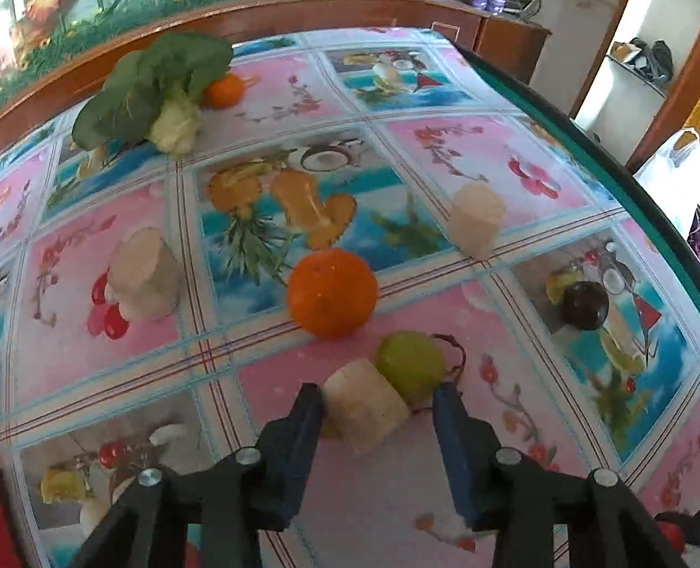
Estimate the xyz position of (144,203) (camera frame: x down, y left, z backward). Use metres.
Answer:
(-0.053, 0.133, -0.185)

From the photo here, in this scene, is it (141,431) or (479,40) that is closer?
(141,431)

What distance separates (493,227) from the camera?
15.2 cm

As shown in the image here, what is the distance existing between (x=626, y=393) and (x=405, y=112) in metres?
0.259

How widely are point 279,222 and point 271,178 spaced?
0.132ft

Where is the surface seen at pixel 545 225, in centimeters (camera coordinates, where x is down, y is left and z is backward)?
(-4.0, -12.6, -19.1)

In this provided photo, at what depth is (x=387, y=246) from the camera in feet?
0.562

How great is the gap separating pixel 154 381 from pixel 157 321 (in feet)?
0.096

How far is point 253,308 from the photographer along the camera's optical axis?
148 millimetres

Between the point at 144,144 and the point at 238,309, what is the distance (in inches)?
7.49

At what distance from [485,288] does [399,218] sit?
2.38 inches

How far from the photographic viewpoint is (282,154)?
21.2 cm

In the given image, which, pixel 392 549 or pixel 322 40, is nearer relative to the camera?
pixel 392 549

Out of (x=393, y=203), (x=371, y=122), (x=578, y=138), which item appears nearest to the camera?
(x=393, y=203)

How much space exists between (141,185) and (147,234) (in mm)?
95

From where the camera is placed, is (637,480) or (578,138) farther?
(578,138)

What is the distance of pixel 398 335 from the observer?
123 mm

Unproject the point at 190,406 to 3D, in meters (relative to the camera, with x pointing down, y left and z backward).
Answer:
(0.049, 0.067, -0.121)

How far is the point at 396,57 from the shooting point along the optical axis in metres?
0.308

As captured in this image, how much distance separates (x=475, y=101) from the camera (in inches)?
11.22

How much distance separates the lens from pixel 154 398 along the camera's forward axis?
122mm

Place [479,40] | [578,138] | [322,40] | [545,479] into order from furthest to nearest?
1. [479,40]
2. [322,40]
3. [578,138]
4. [545,479]

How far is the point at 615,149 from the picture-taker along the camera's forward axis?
883mm
